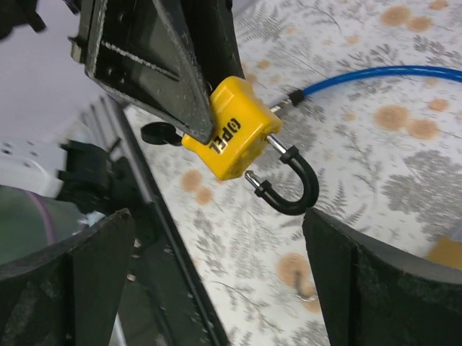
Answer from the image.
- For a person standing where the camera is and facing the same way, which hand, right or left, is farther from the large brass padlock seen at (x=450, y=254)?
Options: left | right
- left
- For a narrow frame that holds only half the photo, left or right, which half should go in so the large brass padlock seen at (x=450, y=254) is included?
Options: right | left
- right
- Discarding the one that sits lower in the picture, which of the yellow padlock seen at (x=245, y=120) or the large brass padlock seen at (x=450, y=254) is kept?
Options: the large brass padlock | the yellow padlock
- the yellow padlock
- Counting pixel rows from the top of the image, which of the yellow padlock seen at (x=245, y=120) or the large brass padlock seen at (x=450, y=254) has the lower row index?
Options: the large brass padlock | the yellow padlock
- the yellow padlock
